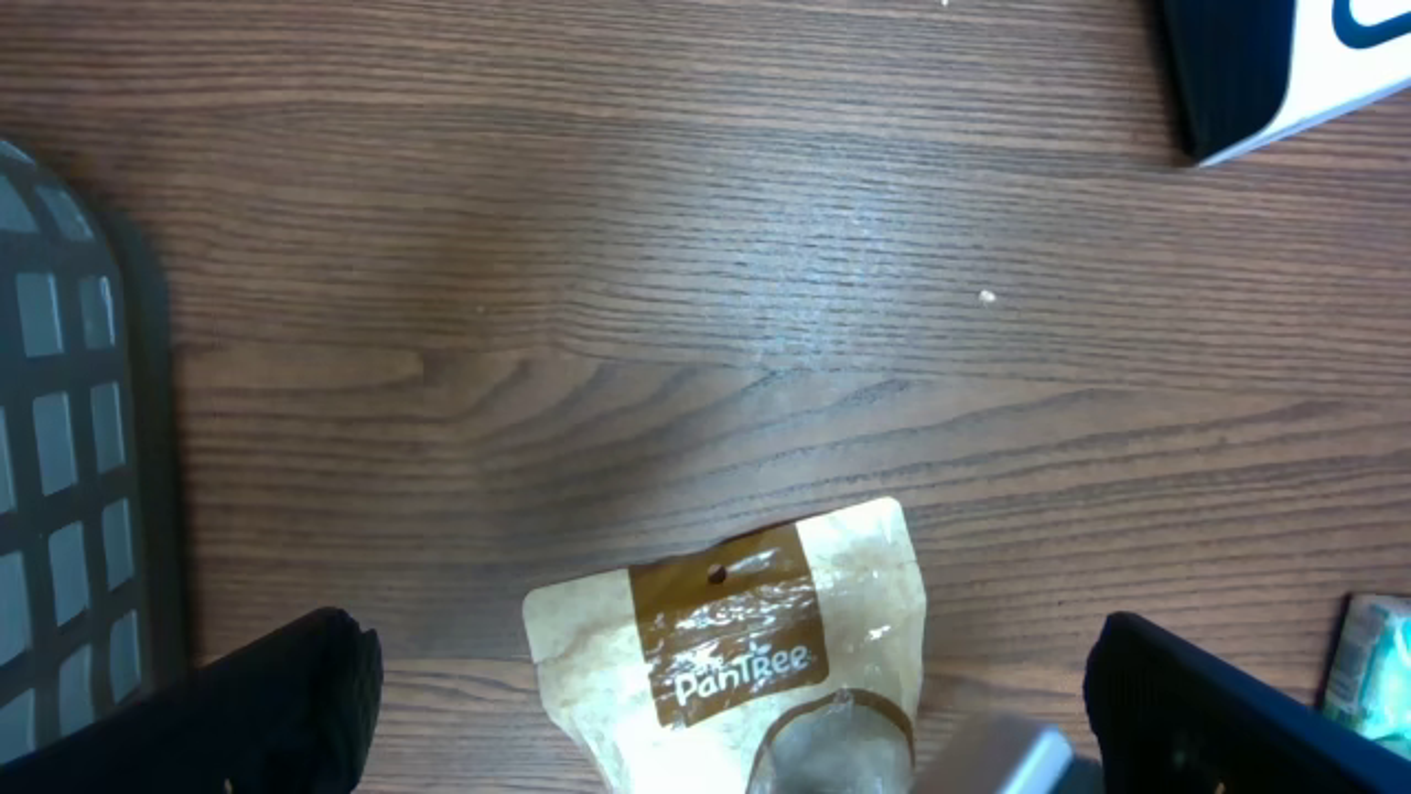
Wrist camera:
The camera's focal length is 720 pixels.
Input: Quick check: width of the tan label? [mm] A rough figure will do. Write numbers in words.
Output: sixty-eight millimetres
